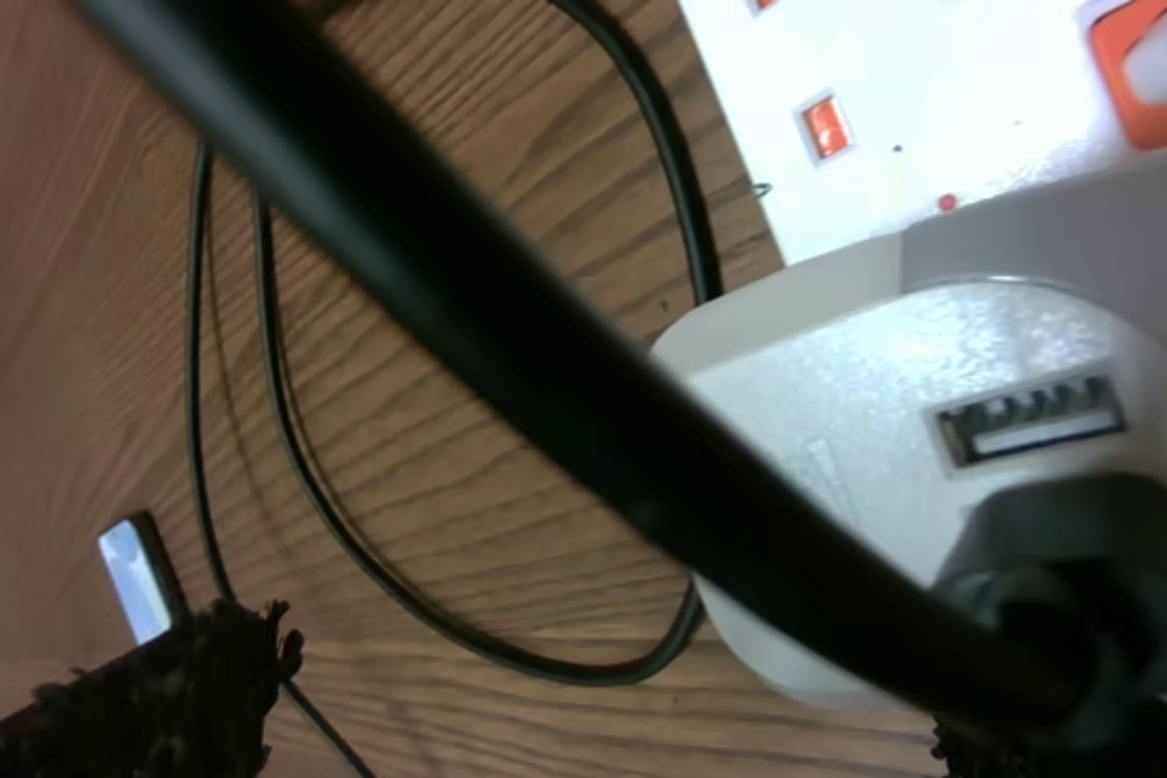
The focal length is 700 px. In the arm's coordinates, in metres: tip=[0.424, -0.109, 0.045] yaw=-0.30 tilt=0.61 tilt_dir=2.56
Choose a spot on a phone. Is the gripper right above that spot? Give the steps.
Phone: pixel (130, 543)
Going straight down, the gripper lands at: (781, 498)
Gap right in the picture ≈ -0.346 m
Gap up in the picture ≈ -0.116 m
Picture right, in the arm's axes = (cos(yaw), sin(yaw)) = (cos(-0.30), sin(-0.30)) = (0.955, -0.296)
Picture up, in the arm's axes = (-sin(yaw), cos(yaw)) = (0.296, 0.955)
Move = gap right × picture right + gap up × picture up = -0.346 × (0.955, -0.296) + (-0.116) × (0.296, 0.955) = (-0.365, -0.008) m
New position = tip + move = (0.424, -0.109) + (-0.365, -0.008) = (0.059, -0.117) m
Distance to move = √((-0.365)² + (-0.008)²) = 0.365 m
Lined up (within 0.02 m)? 0.365 ≥ 0.02, so no
